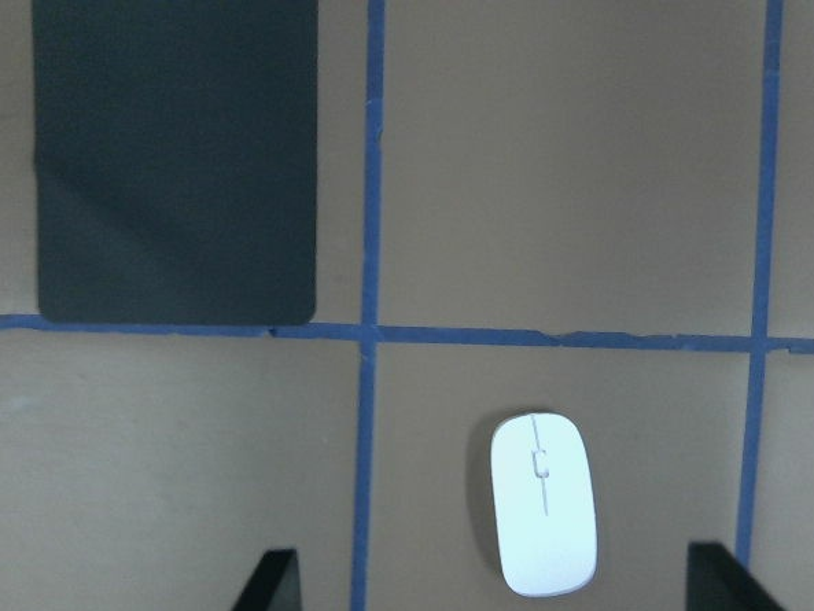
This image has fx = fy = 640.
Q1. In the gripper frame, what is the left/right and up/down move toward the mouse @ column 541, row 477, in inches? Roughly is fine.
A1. right by 2 inches and down by 2 inches

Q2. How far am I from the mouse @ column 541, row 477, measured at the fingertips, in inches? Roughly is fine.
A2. 9 inches

